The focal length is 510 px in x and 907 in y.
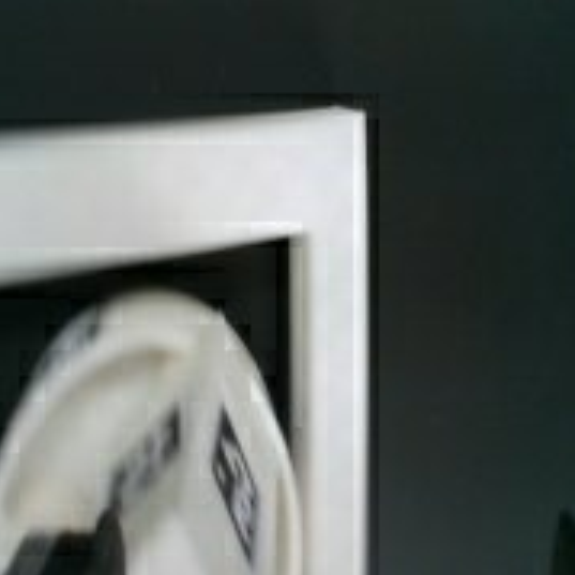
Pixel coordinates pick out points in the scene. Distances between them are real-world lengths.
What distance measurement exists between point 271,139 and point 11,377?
0.101m

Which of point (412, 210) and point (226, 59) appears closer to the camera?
point (226, 59)

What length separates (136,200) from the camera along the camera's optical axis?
149 millimetres

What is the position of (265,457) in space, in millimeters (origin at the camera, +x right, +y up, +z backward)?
(-7, -29, -153)

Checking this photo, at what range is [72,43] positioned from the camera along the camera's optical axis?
0.550ft

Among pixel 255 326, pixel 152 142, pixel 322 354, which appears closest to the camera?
pixel 152 142

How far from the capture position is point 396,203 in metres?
0.201

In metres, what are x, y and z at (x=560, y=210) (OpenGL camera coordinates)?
(0.120, 0.019, -0.219)

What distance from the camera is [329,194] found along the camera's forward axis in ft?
0.535

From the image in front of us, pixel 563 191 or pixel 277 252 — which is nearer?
pixel 277 252

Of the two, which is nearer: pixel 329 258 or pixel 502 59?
pixel 329 258

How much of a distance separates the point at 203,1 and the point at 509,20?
12.1 cm

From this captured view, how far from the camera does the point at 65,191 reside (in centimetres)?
14.4

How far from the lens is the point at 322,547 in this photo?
18.0cm

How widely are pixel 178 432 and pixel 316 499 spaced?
0.067 metres

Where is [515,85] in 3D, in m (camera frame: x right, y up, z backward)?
(0.094, 0.047, -0.206)

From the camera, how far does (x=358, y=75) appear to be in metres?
0.191

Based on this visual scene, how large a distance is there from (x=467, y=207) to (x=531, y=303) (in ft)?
0.141

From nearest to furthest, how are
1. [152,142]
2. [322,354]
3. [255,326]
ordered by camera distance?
[152,142] < [322,354] < [255,326]

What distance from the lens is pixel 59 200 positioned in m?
0.144

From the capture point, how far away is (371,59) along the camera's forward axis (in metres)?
0.191

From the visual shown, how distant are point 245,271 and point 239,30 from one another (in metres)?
0.049

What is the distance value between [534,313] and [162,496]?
0.586 ft
